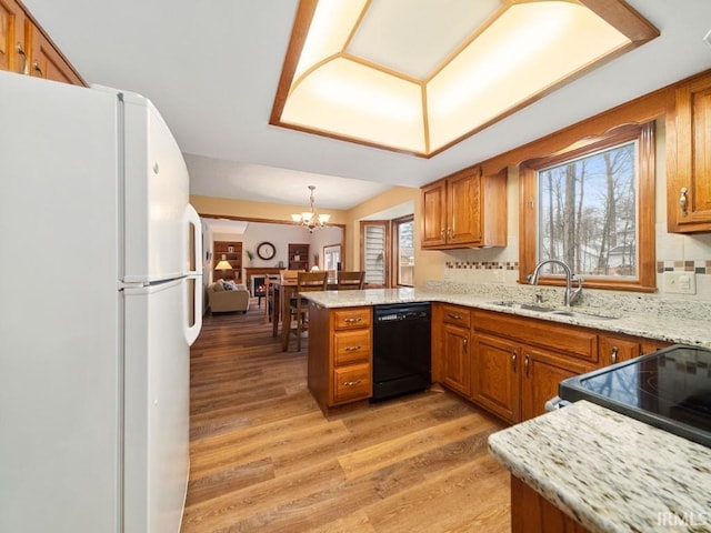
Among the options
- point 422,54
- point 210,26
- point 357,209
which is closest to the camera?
point 210,26

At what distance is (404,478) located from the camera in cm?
151

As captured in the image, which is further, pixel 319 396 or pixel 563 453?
pixel 319 396

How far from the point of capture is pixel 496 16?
150 cm

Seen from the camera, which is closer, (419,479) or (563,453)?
(563,453)

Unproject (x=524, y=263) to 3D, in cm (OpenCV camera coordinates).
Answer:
(148, -2, 238)

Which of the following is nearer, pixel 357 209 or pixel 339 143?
pixel 339 143

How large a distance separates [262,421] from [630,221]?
9.66 ft

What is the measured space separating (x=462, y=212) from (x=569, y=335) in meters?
1.45

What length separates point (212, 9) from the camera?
1.08 m

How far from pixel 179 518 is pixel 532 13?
9.77 ft

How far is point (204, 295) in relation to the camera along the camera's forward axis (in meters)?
6.58

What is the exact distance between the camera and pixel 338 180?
157 inches

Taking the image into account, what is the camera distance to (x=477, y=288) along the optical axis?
9.06 feet

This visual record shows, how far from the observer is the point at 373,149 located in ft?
7.41

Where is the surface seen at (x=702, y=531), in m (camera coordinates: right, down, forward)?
(0.40, 0.31, 0.31)

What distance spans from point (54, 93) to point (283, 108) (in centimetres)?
120

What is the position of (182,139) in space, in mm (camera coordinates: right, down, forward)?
(-1356, -999, 2143)

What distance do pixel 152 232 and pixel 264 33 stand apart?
1.03 meters

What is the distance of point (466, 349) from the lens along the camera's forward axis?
2.21m

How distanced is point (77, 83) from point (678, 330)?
3.18 m

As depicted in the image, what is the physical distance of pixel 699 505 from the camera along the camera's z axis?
0.34m

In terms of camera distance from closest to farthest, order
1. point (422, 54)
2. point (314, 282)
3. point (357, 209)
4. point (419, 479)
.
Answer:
point (419, 479)
point (422, 54)
point (314, 282)
point (357, 209)
